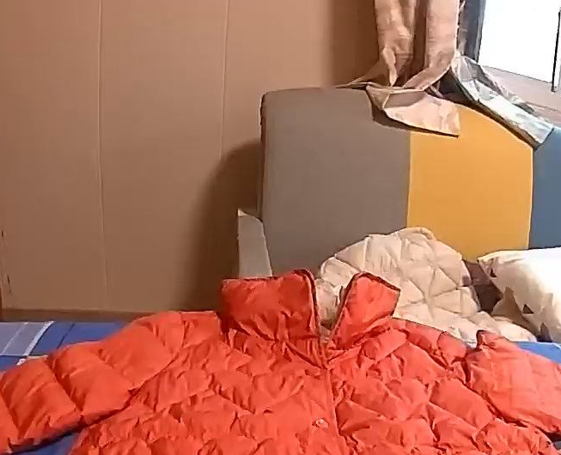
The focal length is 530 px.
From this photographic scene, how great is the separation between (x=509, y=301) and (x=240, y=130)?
93.7 cm

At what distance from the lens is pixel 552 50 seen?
167.7 cm

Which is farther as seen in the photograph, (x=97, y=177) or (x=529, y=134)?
(x=97, y=177)

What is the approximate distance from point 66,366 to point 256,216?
888mm

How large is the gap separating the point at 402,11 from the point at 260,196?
664 millimetres

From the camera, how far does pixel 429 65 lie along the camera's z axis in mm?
1362

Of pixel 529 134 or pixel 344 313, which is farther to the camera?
pixel 529 134

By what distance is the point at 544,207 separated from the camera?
4.687 ft

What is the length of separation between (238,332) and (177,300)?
1146 millimetres

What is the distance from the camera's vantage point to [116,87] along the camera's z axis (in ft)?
5.255

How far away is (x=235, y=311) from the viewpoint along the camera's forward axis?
70.1cm

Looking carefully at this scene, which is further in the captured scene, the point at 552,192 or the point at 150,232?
the point at 150,232

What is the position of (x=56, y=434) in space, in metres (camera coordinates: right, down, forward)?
(-0.228, 0.199, 0.468)

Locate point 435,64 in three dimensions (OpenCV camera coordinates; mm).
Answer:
(413, -461, 1359)

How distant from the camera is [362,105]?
139.2 cm

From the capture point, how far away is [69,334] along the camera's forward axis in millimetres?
700

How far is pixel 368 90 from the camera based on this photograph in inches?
55.68
